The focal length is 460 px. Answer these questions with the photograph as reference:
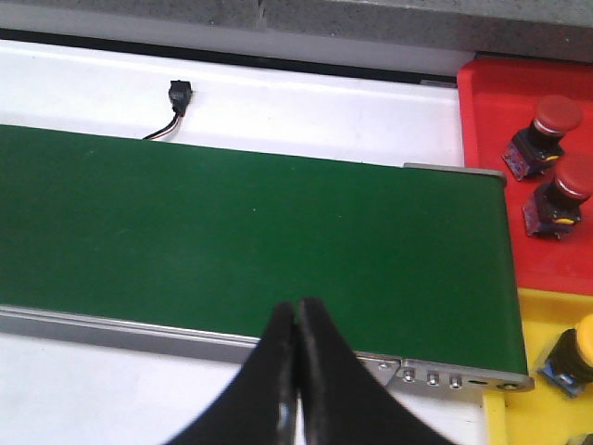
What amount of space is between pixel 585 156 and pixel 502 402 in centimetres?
19.3

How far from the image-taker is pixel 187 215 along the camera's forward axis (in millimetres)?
333

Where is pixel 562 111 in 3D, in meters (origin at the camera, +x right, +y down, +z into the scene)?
(0.218, -0.081, 0.374)

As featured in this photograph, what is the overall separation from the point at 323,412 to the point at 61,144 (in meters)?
0.36

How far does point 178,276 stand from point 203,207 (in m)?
0.06

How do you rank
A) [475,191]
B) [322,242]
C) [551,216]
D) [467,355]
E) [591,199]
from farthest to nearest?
[591,199] > [551,216] > [475,191] > [322,242] > [467,355]

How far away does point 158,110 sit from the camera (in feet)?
1.58

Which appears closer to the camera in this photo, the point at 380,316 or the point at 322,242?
the point at 380,316

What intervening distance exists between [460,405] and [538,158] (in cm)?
21.8

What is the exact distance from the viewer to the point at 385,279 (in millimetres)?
308

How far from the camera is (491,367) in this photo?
278mm

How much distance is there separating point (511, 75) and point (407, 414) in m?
0.48

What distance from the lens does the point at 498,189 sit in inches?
13.59

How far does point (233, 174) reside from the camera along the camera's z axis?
0.35 meters

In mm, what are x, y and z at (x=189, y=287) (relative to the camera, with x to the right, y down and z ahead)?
(-69, 51, 304)

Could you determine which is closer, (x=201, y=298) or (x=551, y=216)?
(x=201, y=298)

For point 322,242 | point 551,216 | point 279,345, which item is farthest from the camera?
point 551,216

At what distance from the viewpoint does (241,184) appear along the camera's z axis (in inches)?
13.69

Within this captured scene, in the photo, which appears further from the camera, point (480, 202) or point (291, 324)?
point (480, 202)

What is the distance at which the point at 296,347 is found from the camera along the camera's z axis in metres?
0.09

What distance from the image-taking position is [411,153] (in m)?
0.45

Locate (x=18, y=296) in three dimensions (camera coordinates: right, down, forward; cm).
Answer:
(-17.9, 5.5, 30.1)

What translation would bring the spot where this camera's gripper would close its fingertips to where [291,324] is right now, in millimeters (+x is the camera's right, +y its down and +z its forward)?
(-3, -7, -17)

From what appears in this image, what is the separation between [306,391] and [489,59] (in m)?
0.46

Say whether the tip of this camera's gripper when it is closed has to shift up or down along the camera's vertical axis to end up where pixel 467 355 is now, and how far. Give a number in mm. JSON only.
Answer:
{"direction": "down", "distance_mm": 56}

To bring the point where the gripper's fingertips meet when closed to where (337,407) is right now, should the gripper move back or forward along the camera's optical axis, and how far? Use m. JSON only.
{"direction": "back", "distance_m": 0.047}

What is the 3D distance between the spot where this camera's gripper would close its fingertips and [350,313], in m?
0.18
